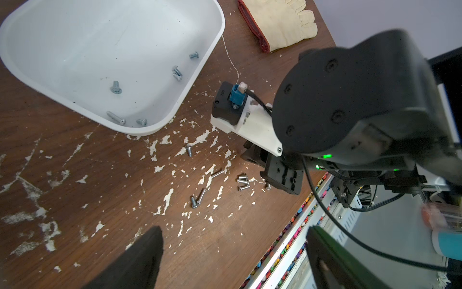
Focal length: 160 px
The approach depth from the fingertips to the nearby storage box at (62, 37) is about 18.0 centimeters.
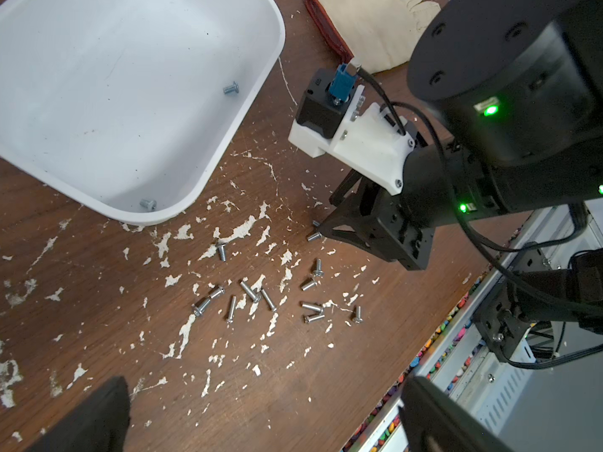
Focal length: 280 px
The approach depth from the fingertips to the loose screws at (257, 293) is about 15.3 centimeters.
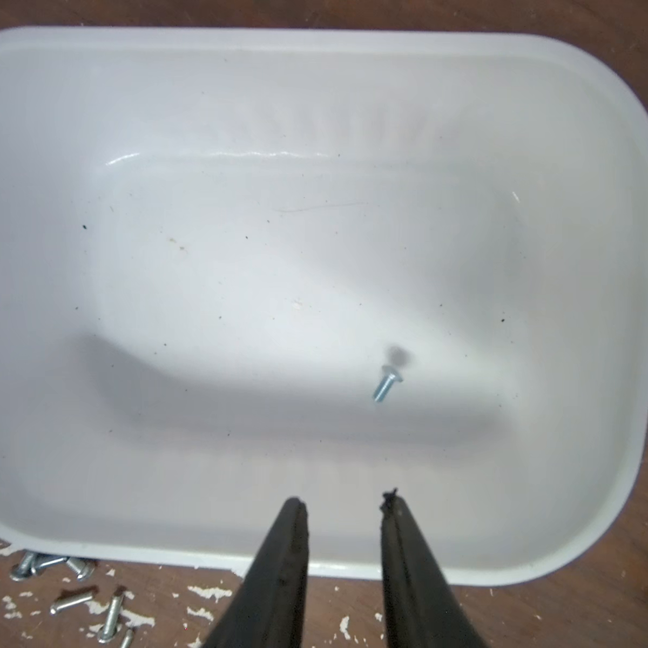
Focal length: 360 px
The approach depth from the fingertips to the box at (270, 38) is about 7.4 centimeters.
